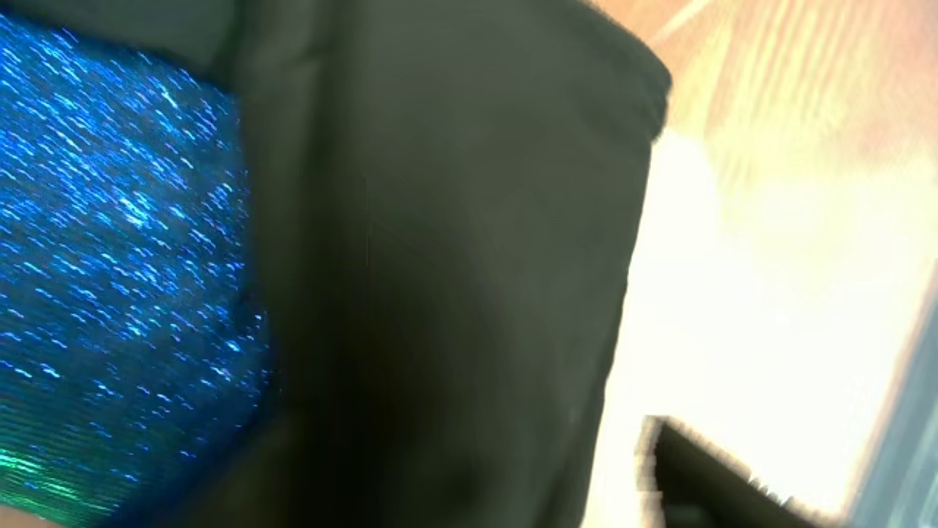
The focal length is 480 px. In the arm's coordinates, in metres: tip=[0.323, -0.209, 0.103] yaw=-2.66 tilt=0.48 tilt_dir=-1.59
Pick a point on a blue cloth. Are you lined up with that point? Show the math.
Blue cloth: at (135, 351)
Going straight down, the gripper lands at: (406, 336)
Error right in the picture ~ -0.087 m
Error up in the picture ~ 0.004 m
Picture right, in the arm's axes = (cos(yaw), sin(yaw)) = (cos(-2.66), sin(-2.66)) = (-0.886, -0.463)
Picture up, in the arm's axes = (-sin(yaw), cos(yaw)) = (0.463, -0.886)
Move = error right * picture right + error up * picture up = -0.087 * (-0.886, -0.463) + 0.004 * (0.463, -0.886) = (0.079, 0.037) m
Target = tip + move = (0.323, -0.209) + (0.079, 0.037) = (0.402, -0.172) m
Distance to move = sqrt(0.079**2 + 0.037**2) = 0.087 m
Lined up (within 0.02 m)? 0.087 >= 0.02, so no
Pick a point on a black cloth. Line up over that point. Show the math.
Black cloth: at (367, 110)
Going straight down, the gripper lands at: (406, 336)
Error right in the picture ~ -0.017 m
Error up in the picture ~ 0.084 m
Picture right, in the arm's axes = (cos(yaw), sin(yaw)) = (cos(-2.66), sin(-2.66)) = (-0.886, -0.463)
Picture up, in the arm's axes = (-sin(yaw), cos(yaw)) = (0.463, -0.886)
Move = error right * picture right + error up * picture up = -0.017 * (-0.886, -0.463) + 0.084 * (0.463, -0.886) = (0.054, -0.067) m
Target = tip + move = (0.323, -0.209) + (0.054, -0.067) = (0.377, -0.276) m
Distance to move = sqrt(0.054**2 + (-0.067)**2) = 0.086 m
Lined up before the move (within 0.02 m)? 0.086 >= 0.02, so no
